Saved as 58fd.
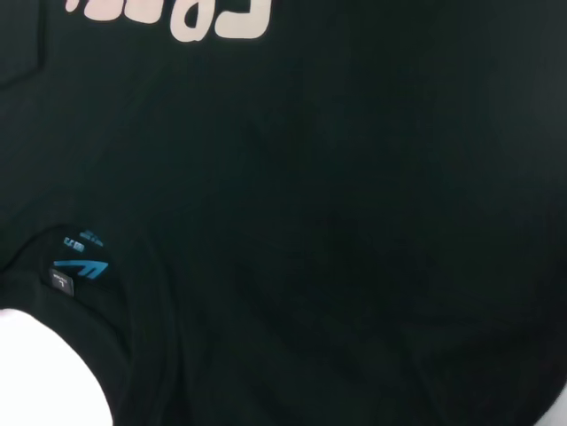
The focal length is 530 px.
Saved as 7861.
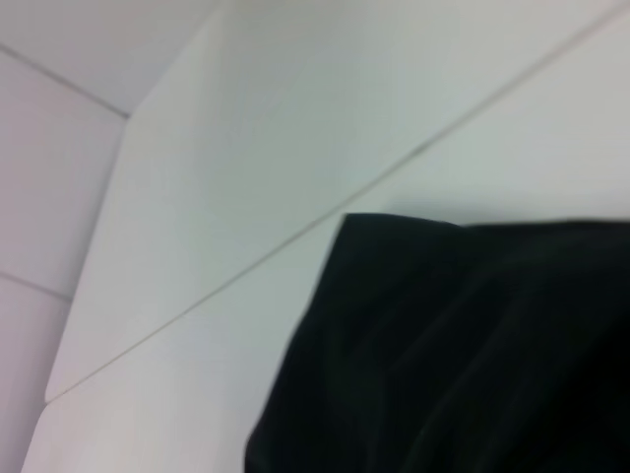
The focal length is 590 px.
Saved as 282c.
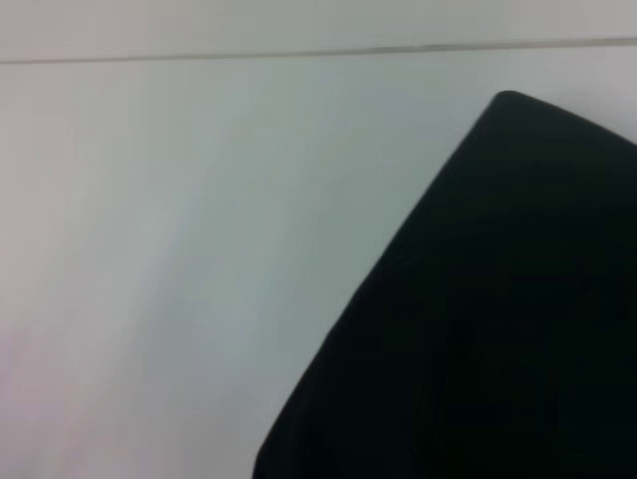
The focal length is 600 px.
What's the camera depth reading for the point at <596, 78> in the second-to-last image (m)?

0.310

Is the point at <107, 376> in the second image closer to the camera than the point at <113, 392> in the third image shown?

no

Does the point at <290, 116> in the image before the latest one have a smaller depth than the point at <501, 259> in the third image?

no

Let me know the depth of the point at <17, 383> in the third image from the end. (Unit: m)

0.330

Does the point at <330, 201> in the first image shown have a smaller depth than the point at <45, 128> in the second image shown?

yes

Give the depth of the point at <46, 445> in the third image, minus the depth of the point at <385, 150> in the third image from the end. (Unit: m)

0.099

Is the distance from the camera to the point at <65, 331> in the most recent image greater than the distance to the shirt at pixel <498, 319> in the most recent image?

yes

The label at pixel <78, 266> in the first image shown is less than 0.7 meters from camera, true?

yes

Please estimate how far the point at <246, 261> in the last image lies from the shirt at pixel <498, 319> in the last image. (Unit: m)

0.143

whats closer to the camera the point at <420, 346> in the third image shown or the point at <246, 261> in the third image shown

point at <420, 346> in the third image shown

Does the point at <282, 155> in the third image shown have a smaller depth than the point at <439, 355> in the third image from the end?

no

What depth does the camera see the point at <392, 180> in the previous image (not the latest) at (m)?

0.414

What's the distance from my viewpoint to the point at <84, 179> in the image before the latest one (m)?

1.093

